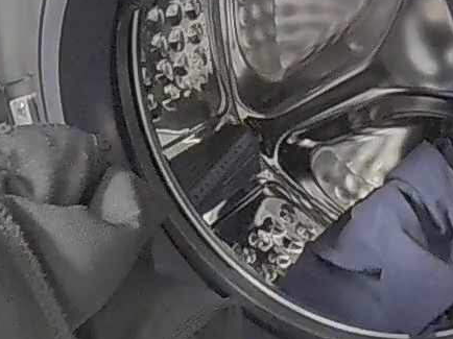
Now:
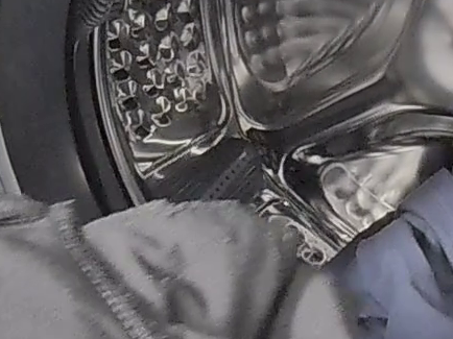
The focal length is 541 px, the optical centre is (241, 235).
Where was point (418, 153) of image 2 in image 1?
[400, 135]
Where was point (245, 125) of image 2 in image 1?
[243, 113]
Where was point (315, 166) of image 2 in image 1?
[307, 149]
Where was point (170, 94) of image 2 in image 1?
[176, 84]
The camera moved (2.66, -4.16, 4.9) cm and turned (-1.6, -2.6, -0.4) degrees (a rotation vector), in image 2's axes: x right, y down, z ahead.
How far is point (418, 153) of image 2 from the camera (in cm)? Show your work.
Match in image 1: (400, 135)
Lens distortion: too large to triangulate
Estimated depth ≈ 46.6 cm
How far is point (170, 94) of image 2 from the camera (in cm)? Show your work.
Match in image 1: (176, 84)
Lens distortion: small
Corrected for the turn = (176, 84) rotated by (1.6, 2.6, 0.4) degrees = (201, 68)
Parallax in x = 201 − 170 = 31 px
Pixels from centre = 201 − 241 = -40 px
Depth = (focal length × move right − pixels from centre × move ahead) ÷ parallax = (541 × 2.66 − (-40) × 4.9) ÷ 31 = (1439.06 − (-196)) ÷ 31 = 1635.06 ÷ 31 = 52.7 cm
